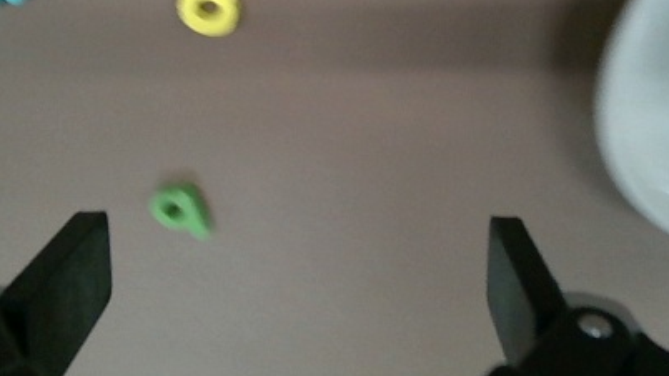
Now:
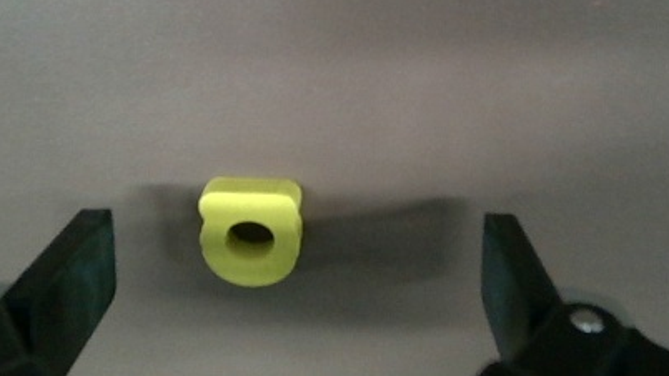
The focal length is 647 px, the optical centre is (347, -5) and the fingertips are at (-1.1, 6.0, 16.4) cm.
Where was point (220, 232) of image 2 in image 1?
[188, 3]
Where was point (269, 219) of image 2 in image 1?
out of view
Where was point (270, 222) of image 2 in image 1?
[220, 1]
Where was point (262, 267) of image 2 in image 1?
[213, 25]
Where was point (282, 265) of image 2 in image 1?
[227, 26]
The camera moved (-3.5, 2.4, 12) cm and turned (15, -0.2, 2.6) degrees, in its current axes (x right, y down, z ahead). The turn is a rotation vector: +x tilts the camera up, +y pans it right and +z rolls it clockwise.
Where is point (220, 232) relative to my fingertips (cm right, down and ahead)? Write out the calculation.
Same point in image 1: (188, 3)
Lens distortion: small
Corrected for the turn = (188, 3) rotated by (-15, 0.2, -2.6) degrees = (189, 184)
Shift in y = 184 − 232 = -48 px
Pixels from centre = 184 − (-5) = 189 px
Depth = (focal length × move down − pixels from centre × move ahead) ÷ shift = (647 × 2.4 − 189 × 12) ÷ (-48) = (1552.8 − 2268) ÷ (-48) = -715.2 ÷ (-48) = 14.9 cm
Right of the camera = (x − centre x) × depth ÷ focal length = (220 − 347) × 14.9 ÷ 647 = -2.9 cm
Down from the camera = (y − centre y) × depth ÷ focal length = (232 − (-5)) × 14.9 ÷ 647 = 5.5 cm
Offset = (right, down, depth) − fingertips = (-2.9, 5.5, 14.9) − (-1.1, 6.0, 16.4) = (-1.8, -0.5, -1.5) cm
Between the fingers? yes
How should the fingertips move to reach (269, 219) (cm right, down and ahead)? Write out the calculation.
Same point in image 1: out of view, so can't triangulate
Depth by eye ≈ 15.5 cm
Right of the camera = (x − centre x) × depth ÷ focal length = (269 − 347) × 15.5 ÷ 647 = -1.9 cm
Down from the camera = (y − centre y) × depth ÷ focal length = (219 − (-5)) × 15.5 ÷ 647 = 5.4 cm
Offset = (right, down, depth) − fingertips = (-1.9, 5.4, 15.5) − (-1.1, 6.0, 16.4) = (-0.8, -0.6, -0.9) cm
Between the fingers? yes
